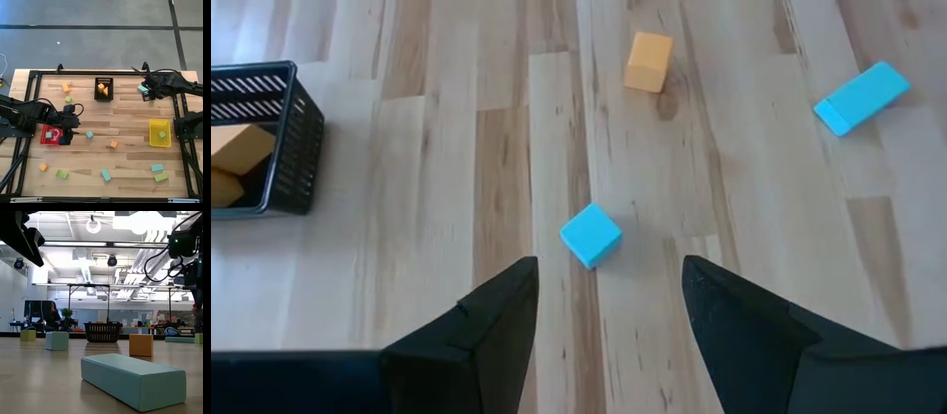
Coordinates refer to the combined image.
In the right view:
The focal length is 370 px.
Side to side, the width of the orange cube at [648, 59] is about 1 inch.
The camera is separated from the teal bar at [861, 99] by 11 inches.
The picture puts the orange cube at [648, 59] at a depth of 11 inches.
